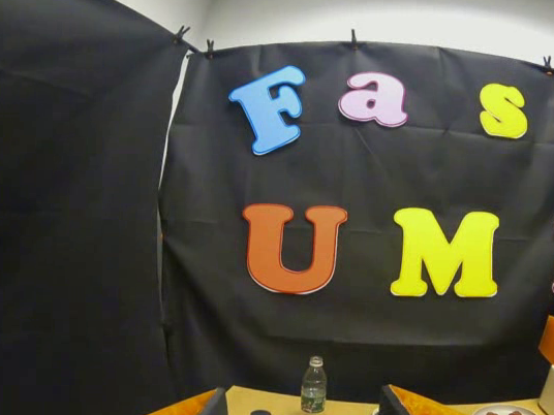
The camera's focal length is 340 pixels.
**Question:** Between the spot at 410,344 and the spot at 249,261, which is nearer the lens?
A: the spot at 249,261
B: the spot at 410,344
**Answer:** B

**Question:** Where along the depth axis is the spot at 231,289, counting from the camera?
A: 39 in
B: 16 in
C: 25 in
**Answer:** A

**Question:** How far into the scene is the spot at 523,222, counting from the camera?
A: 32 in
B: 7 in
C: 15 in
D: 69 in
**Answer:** A

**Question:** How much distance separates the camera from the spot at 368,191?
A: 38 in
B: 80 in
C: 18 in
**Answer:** A

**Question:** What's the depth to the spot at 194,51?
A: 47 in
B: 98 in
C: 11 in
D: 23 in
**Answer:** A

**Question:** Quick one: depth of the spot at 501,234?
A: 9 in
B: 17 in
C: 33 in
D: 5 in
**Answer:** C

